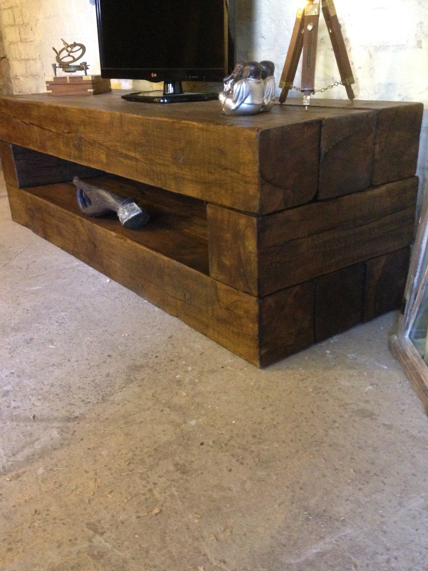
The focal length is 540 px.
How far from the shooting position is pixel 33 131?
7.06ft

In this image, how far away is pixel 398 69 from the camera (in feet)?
5.21

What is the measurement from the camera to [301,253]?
4.31 feet

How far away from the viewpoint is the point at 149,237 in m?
1.79

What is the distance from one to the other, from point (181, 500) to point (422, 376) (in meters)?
0.61

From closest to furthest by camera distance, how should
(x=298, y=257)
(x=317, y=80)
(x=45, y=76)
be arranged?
(x=298, y=257), (x=317, y=80), (x=45, y=76)

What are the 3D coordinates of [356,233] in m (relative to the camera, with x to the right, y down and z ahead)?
(0.37, -0.14, 1.41)

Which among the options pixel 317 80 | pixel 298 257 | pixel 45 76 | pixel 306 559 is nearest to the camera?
pixel 306 559

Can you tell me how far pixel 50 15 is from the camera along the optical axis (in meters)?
3.42

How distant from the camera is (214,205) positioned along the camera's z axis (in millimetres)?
1316

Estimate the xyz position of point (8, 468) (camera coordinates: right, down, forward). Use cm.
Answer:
(-41, 36, 106)

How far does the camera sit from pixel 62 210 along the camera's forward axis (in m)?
2.12

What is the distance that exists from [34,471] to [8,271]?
3.91 ft

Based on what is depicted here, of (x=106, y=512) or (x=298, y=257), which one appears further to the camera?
(x=298, y=257)

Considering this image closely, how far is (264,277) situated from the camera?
127 cm

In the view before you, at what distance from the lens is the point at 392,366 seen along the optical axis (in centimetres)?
135

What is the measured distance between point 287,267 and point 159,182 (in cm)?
44

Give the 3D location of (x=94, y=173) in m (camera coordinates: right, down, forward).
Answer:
(-0.58, -0.55, 2.61)

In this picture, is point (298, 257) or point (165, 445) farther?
point (298, 257)

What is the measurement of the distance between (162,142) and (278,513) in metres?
0.94

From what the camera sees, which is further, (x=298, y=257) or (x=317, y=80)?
(x=317, y=80)

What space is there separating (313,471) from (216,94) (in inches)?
57.3

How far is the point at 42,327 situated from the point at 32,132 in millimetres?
945
